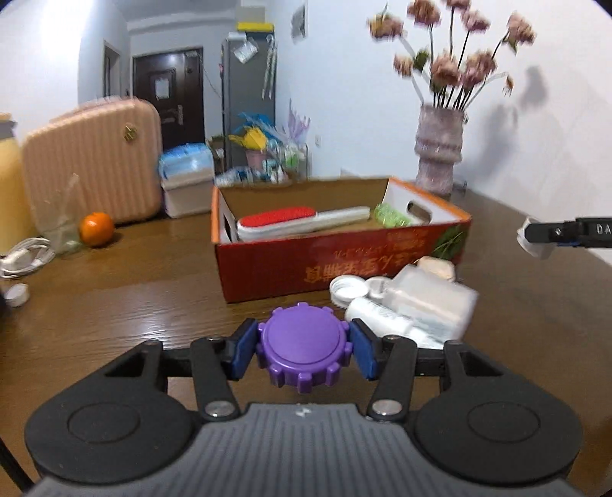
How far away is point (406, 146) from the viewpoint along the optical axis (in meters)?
1.12

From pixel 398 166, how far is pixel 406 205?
0.81 meters

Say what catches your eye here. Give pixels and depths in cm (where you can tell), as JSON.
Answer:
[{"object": "worktop", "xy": [115, 306], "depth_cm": 28.0}, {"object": "purple toothed cap", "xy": [303, 346], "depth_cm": 13.5}, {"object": "coiled white cable", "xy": [25, 254]}, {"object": "white tube", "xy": [379, 315], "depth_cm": 24.6}, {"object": "white screw lid", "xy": [347, 288], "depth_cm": 29.4}, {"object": "green bottle", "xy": [388, 216], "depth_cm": 47.1}]

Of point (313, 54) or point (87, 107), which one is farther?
point (313, 54)

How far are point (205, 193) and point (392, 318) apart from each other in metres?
0.43

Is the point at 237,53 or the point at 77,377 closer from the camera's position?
the point at 77,377

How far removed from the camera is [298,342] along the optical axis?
13.7cm

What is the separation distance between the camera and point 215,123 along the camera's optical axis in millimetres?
4243

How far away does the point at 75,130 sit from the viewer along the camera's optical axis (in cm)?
35.5

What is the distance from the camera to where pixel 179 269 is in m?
0.36

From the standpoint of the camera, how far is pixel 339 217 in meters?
0.47

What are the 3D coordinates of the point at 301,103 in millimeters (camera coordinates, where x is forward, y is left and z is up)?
(2133, 29, 1259)

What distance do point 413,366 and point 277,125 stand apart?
3.09 meters

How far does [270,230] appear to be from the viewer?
1.353ft

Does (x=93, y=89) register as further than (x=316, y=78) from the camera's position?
Yes

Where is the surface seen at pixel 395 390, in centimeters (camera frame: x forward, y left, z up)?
(6.8, -2.4, -3.7)

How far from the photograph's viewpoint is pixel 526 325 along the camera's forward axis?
0.840 ft

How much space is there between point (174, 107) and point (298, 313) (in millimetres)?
4915
